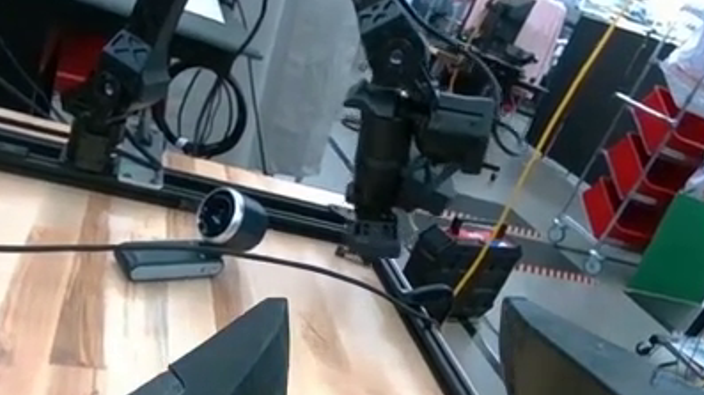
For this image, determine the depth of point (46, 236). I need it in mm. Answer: It's 545 millimetres away.
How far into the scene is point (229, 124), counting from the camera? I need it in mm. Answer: Around 1548 millimetres.
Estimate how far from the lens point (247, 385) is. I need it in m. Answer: About 0.073 metres from the camera.
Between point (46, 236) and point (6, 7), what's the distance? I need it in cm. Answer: I'd say 56.1 centimetres.
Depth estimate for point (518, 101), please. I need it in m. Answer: The depth is 5.255 metres.
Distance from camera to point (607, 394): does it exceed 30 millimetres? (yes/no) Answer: Yes
